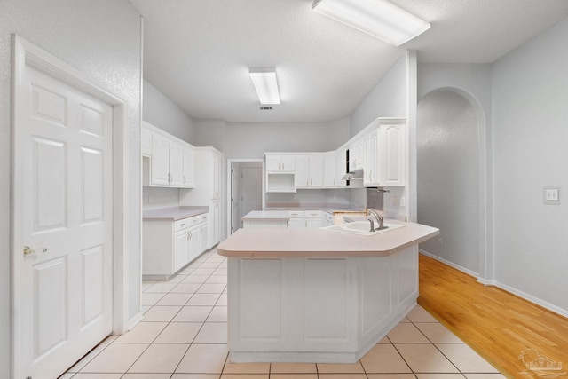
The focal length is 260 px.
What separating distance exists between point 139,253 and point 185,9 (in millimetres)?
2350

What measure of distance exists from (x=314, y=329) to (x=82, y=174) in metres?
2.01

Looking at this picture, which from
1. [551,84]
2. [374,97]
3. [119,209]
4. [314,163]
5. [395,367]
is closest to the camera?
[395,367]

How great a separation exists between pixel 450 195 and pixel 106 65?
4.67 meters

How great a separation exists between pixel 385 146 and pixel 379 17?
4.33 ft

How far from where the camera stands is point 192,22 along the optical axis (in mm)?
2574

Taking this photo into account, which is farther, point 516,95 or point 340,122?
point 340,122

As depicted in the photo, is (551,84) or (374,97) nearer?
(551,84)

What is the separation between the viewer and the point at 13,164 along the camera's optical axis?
133 cm

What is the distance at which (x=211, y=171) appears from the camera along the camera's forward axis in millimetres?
5262

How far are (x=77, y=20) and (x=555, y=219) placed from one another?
14.7 ft

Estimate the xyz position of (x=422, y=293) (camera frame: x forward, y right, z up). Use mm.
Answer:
(3074, 1645, -1238)

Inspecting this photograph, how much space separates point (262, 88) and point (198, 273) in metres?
2.99

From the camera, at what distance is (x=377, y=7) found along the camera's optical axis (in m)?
2.29

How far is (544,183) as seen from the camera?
2.73 meters

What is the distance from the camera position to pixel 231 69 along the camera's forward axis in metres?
3.56

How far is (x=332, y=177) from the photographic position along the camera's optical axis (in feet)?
19.2

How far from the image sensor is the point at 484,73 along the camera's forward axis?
3354 mm

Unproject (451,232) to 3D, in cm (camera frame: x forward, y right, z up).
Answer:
(407, 264, -67)

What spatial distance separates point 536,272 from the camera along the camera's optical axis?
2789 mm

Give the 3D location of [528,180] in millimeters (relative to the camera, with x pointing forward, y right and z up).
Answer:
(2893, 2743, 100)

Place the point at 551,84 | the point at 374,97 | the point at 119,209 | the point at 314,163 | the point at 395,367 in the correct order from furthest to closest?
1. the point at 314,163
2. the point at 374,97
3. the point at 551,84
4. the point at 119,209
5. the point at 395,367

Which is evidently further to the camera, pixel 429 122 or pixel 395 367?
pixel 429 122
